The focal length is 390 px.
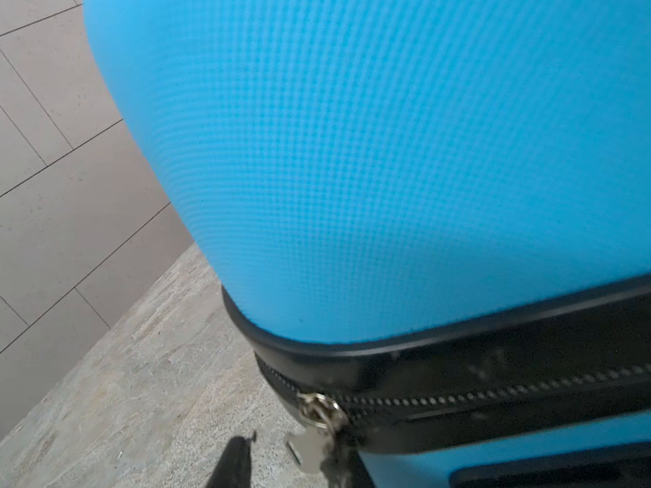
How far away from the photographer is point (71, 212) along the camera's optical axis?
46.5 cm

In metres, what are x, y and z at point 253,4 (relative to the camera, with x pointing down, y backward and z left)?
(-0.029, -0.049, 0.010)

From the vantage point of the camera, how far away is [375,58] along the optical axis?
0.164 feet

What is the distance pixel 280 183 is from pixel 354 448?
6.0cm

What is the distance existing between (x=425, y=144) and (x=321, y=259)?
0.99 inches

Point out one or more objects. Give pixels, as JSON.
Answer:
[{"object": "zipper", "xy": [590, 381]}]

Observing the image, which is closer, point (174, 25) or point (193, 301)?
point (174, 25)

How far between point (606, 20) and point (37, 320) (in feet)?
1.79

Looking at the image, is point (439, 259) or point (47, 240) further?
point (47, 240)

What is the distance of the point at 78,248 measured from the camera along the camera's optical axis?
1.549 feet

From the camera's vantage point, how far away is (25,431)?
35.1cm

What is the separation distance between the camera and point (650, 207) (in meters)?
0.06

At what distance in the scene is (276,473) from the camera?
0.21 m

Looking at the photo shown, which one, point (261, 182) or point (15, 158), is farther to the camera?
point (15, 158)

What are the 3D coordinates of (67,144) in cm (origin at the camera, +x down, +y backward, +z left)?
(-11.9, -46.4, 33.1)

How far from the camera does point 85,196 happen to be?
0.48m

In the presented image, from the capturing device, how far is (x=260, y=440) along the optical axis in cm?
23.5

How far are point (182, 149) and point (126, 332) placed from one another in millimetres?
417
